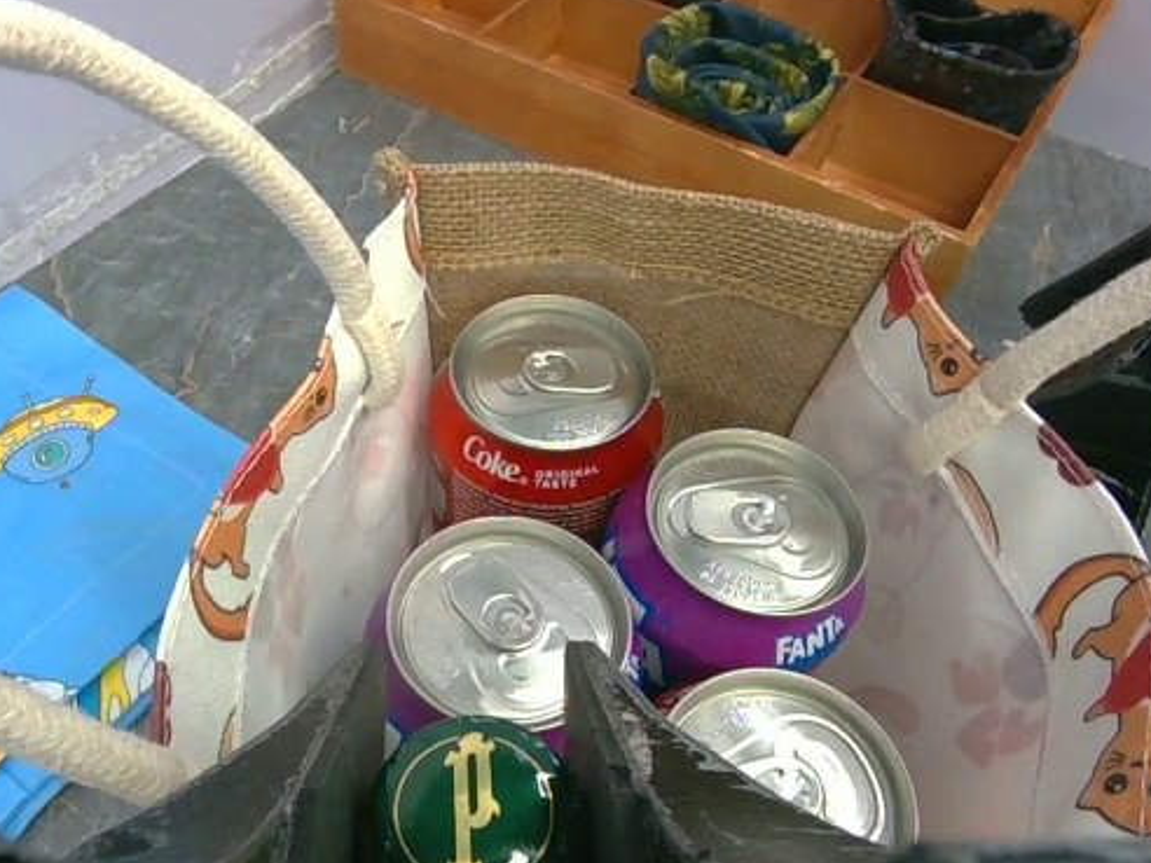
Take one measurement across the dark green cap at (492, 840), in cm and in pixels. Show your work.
Actual size ≈ 1.8 cm
Opposite edges: (363, 840), (579, 840)
Apparent size = 579 − 363 = 216 px
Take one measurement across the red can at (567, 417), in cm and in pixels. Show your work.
Actual size ≈ 6.2 cm
Opposite edges: (429, 405), (662, 426)
Apparent size = √((662 − 429)² + (426 − 405)²) = 234 px
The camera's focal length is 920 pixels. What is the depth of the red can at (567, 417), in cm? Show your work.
Distance = focal length × actual size / apparent size = 920 × 6.2 / 234 = 24.4 cm
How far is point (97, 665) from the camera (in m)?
0.304
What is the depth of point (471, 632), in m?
0.200
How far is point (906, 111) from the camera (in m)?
0.441
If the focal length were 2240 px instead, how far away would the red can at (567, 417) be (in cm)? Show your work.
Distance = focal length × actual size / apparent size = 2240 × 6.2 / 234 = 59.4 cm
